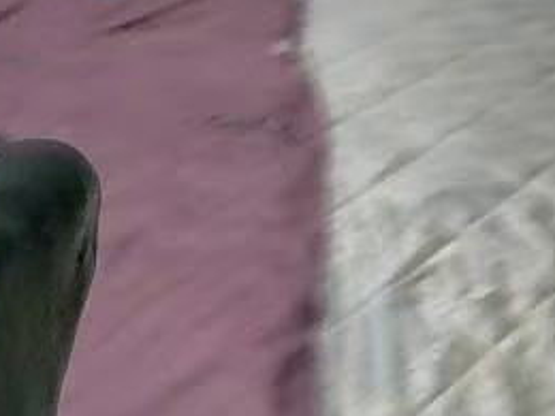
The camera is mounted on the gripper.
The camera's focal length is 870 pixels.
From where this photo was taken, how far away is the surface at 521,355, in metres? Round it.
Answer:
0.61
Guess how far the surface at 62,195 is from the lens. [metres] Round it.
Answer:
0.09
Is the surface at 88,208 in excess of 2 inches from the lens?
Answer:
yes
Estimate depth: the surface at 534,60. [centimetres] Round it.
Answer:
96
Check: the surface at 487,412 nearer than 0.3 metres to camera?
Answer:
no
